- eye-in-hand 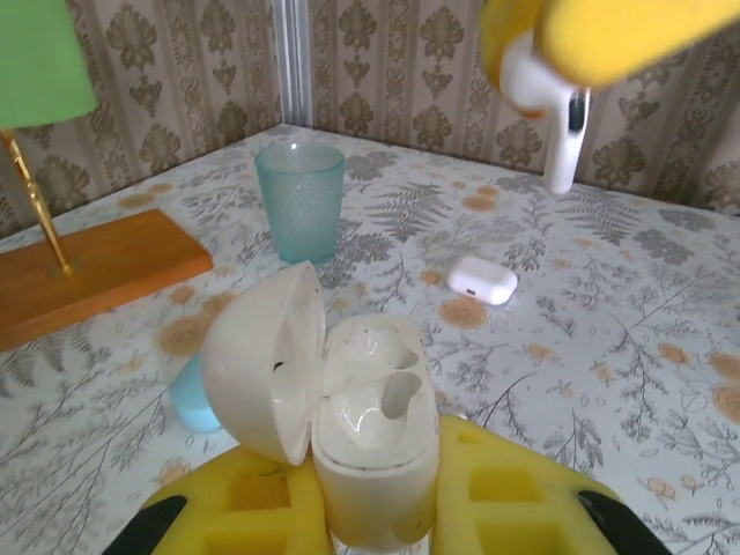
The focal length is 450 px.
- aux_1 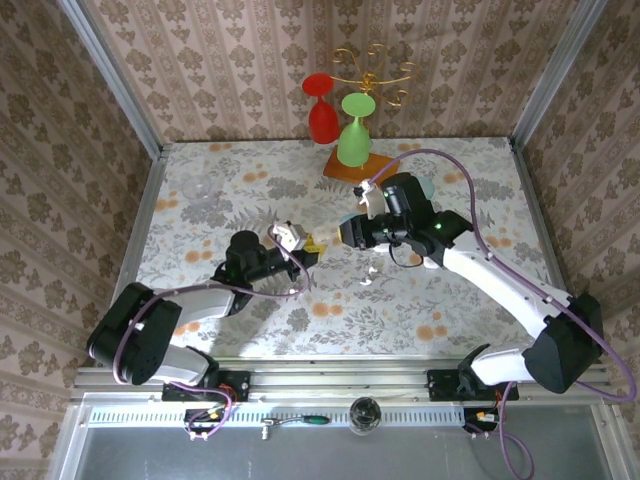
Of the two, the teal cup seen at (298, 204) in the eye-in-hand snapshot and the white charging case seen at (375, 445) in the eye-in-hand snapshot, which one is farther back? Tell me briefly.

The teal cup is further.

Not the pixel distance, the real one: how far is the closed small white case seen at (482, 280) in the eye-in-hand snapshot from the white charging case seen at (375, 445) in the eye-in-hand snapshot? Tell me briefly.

They're about 33.4 centimeters apart.

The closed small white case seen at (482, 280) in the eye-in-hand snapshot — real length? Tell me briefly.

5.6 centimeters or so.

